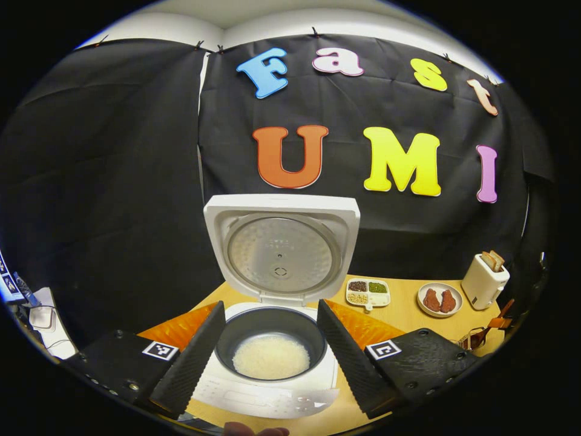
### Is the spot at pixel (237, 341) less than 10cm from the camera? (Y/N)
N.

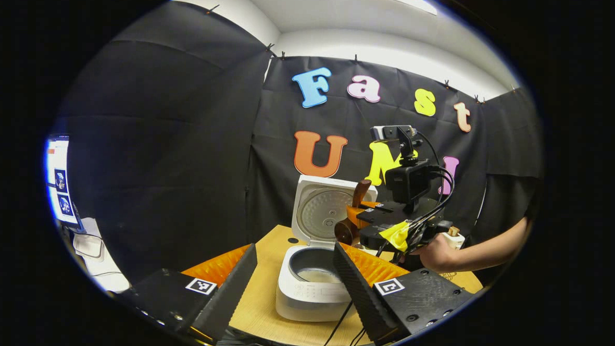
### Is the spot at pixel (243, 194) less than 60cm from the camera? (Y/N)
N.

